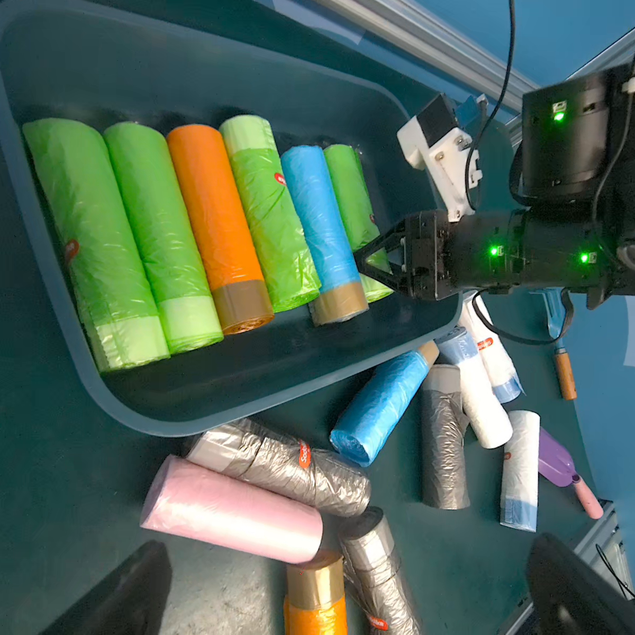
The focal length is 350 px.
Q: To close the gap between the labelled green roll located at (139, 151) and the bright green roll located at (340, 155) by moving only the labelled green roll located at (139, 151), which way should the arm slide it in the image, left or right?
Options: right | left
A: right
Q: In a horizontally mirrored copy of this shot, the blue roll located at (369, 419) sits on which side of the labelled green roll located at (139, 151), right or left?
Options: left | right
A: left
